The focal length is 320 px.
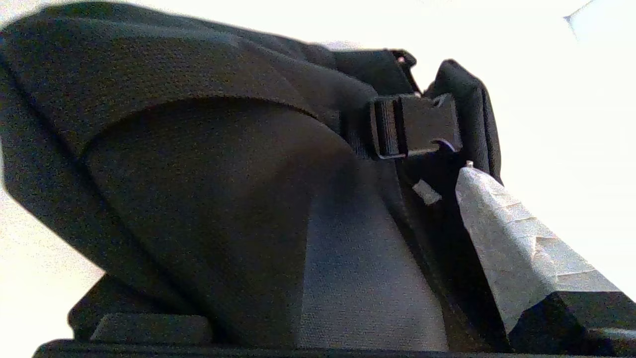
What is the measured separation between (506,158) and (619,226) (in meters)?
0.207

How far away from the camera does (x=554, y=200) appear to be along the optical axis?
1.306ft

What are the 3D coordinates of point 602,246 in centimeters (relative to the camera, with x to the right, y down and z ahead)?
(36.1, 8.1, 40.6)

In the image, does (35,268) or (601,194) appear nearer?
(35,268)

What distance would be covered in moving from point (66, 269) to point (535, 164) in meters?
0.486

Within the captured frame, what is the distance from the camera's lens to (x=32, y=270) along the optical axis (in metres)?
0.191

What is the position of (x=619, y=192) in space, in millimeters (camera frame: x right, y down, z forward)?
(432, 14, 459)

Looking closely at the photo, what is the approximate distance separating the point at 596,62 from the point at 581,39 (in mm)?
50

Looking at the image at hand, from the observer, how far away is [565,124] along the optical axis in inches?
18.13

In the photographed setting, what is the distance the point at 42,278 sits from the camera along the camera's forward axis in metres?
0.192

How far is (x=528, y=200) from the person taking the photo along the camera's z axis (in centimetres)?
37.9

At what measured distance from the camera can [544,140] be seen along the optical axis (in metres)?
0.428

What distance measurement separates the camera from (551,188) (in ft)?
1.322

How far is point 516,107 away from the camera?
0.428m

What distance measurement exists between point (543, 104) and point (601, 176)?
0.432 feet
